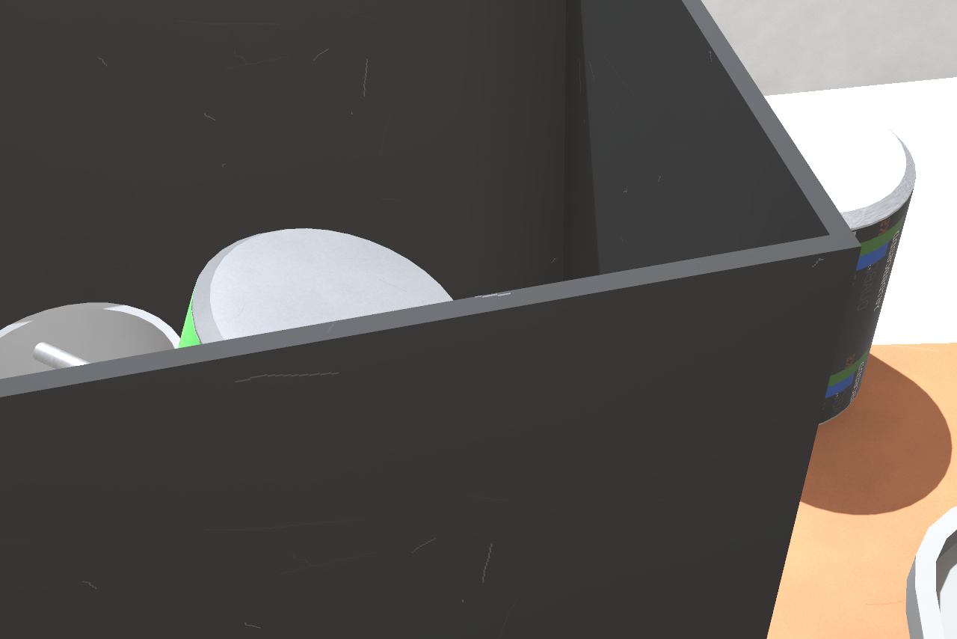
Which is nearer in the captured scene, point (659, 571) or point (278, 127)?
point (659, 571)

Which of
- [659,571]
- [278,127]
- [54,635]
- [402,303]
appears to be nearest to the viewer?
[54,635]

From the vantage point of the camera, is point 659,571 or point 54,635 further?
point 659,571

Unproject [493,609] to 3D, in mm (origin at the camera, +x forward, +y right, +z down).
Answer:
(283, 4, 67)

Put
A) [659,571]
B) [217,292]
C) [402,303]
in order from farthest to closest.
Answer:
[402,303], [217,292], [659,571]

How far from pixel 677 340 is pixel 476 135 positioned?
216 millimetres

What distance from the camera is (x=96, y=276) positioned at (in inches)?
17.35

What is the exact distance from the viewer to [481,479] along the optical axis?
0.813 ft

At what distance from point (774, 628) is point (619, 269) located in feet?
0.442

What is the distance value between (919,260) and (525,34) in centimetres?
23.5

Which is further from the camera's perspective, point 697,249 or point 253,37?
point 253,37

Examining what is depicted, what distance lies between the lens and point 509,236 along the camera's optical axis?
468 mm

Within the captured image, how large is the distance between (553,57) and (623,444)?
7.95 inches

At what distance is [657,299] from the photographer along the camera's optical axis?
8.72 inches

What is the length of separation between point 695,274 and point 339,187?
237mm

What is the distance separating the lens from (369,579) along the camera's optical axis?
26.4 centimetres

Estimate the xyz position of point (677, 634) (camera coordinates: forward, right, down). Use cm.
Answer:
(30.9, 5.0, 8.0)

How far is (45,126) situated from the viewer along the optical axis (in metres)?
0.394

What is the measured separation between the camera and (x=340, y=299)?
0.352m

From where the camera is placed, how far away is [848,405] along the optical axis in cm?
47.6

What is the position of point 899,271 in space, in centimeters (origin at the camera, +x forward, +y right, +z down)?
(53.6, 18.6, -2.1)

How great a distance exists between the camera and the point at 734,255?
222 millimetres

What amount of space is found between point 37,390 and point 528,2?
0.243 meters
